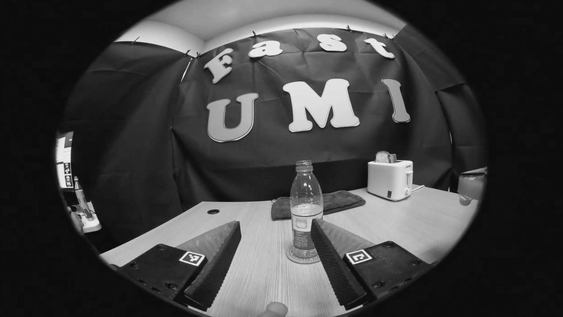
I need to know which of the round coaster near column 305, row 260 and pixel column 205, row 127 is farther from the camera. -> Pixel column 205, row 127.
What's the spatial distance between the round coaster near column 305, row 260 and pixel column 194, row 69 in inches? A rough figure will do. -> About 49 inches, straight-line.
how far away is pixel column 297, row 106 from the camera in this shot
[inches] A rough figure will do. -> The camera is 24 inches from pixel column 297, row 106.
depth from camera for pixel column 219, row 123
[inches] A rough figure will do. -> It's 25 inches away.
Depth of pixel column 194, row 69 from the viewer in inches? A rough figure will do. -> About 27 inches.
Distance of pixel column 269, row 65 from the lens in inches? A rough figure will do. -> Its depth is about 25 inches.
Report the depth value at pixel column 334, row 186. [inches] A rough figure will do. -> That's 24 inches.
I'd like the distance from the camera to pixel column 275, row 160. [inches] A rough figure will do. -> Somewhere near 24 inches.
